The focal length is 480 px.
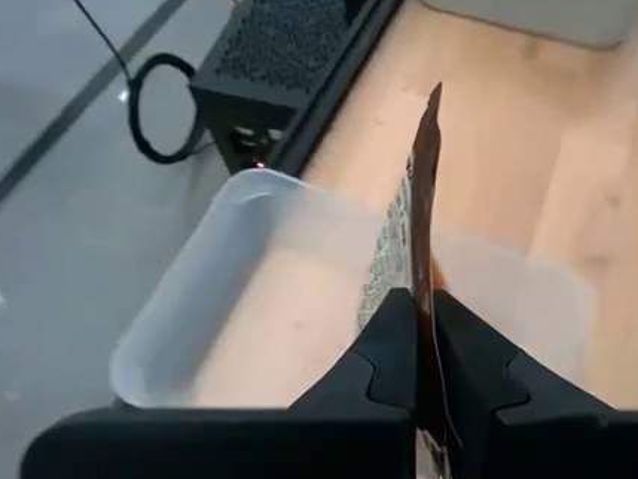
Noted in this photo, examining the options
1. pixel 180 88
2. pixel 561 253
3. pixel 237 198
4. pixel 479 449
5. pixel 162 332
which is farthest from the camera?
pixel 180 88

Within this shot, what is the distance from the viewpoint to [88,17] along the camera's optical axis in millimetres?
1704

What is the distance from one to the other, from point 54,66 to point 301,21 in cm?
126.5

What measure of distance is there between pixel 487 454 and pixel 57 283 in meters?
1.431

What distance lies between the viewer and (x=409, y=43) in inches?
14.74

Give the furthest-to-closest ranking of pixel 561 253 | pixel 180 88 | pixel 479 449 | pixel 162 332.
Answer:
pixel 180 88 > pixel 561 253 > pixel 162 332 > pixel 479 449

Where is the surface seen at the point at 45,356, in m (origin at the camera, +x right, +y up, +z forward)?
(-0.647, -0.279, 1.226)

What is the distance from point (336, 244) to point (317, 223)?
0.055 ft

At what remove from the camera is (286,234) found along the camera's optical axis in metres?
0.285

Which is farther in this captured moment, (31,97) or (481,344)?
(31,97)

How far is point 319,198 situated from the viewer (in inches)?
9.85

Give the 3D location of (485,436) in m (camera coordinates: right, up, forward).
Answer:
(0.022, -0.026, 0.061)

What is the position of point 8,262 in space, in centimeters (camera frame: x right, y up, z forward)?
(-81.3, -6.1, 136.5)

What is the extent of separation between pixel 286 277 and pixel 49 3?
206.7cm

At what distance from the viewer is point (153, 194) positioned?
140.6 centimetres

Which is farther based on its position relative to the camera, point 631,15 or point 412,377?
point 631,15

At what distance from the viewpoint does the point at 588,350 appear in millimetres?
250

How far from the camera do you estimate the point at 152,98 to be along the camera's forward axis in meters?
1.544

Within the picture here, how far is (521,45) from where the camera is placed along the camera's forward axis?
36.2 cm

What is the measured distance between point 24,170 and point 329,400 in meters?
1.694

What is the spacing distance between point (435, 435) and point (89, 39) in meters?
1.997

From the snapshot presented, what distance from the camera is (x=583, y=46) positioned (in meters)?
0.354
